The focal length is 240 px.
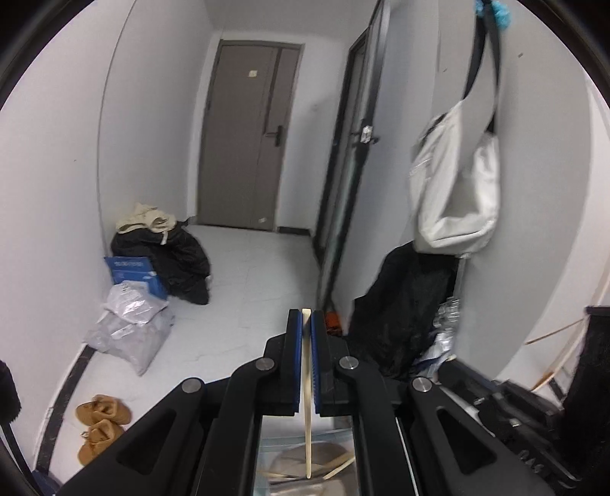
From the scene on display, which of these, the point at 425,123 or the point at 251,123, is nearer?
the point at 425,123

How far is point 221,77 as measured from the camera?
162.9 centimetres

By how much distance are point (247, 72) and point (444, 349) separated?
2454mm

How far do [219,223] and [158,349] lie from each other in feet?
5.572

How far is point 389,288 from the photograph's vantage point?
52.7cm

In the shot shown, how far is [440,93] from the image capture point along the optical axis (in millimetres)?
452

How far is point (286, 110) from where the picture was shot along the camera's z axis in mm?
1871

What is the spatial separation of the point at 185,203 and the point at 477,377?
7.946ft

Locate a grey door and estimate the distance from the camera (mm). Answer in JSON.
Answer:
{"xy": [248, 141], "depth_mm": 1982}

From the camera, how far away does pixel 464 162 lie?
0.365 metres

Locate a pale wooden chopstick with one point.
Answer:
(307,431)

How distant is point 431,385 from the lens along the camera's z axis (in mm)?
63

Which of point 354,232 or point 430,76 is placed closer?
point 430,76

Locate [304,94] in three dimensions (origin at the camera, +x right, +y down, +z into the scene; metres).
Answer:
(-0.004, -1.548, 1.799)

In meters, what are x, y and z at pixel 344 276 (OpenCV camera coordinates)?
(0.202, 0.082, 1.178)

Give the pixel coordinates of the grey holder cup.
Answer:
(305, 464)

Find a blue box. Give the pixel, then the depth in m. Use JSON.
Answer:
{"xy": [134, 273], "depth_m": 0.933}

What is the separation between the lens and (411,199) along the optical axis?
1.199ft

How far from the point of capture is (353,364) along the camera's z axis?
0.080 meters

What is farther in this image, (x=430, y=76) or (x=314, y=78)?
(x=314, y=78)

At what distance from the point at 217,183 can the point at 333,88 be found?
147.2 cm

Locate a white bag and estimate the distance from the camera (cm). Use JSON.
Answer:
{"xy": [458, 191], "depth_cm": 37.8}
